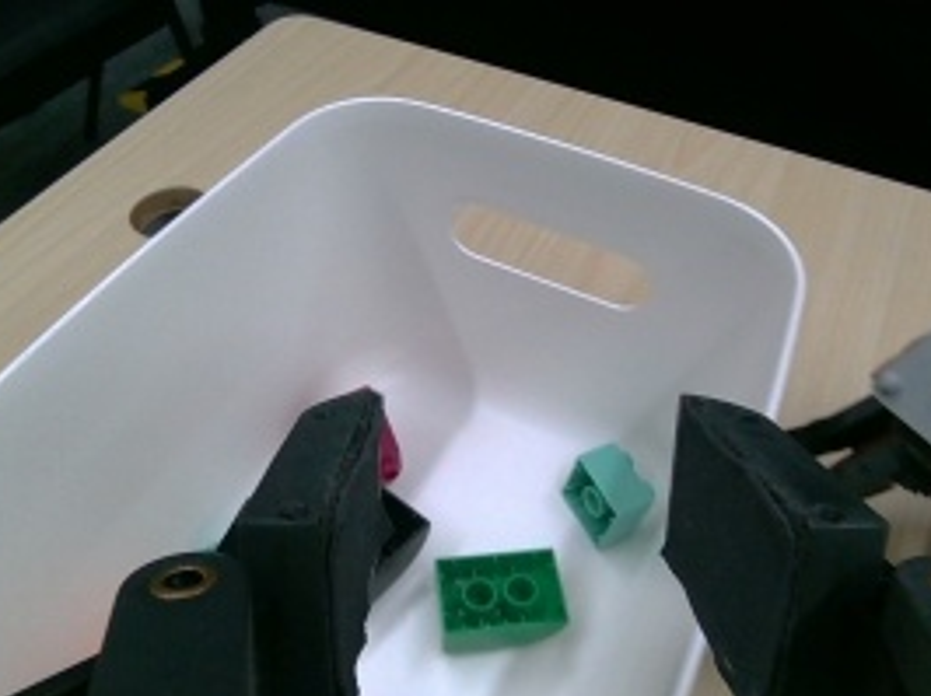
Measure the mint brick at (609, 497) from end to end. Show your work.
Physical span ≈ 3.5 cm
Endpoints: (582, 460), (632, 527)
Span in the image = √((632 - 582)² + (527 - 460)²) = 84 px
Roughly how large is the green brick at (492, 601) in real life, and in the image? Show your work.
Physical span ≈ 4.6 cm
Endpoints: (443, 606), (561, 595)
Span in the image = √((561 - 443)² + (606 - 595)²) = 119 px
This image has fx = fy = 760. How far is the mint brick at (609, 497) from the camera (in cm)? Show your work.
Depth = focal length × physical span / span in the image = 760 × 3.5 / 84 = 31.7 cm
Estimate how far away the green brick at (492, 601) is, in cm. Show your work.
Depth = focal length × physical span / span in the image = 760 × 4.6 / 119 = 29.4 cm
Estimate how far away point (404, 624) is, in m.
0.307
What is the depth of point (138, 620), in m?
0.063
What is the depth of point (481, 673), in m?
0.296
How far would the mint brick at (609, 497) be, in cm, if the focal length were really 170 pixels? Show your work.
Depth = focal length × physical span / span in the image = 170 × 3.5 / 84 = 7.1 cm
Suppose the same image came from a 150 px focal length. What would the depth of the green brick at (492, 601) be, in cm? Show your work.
Depth = focal length × physical span / span in the image = 150 × 4.6 / 119 = 5.8 cm
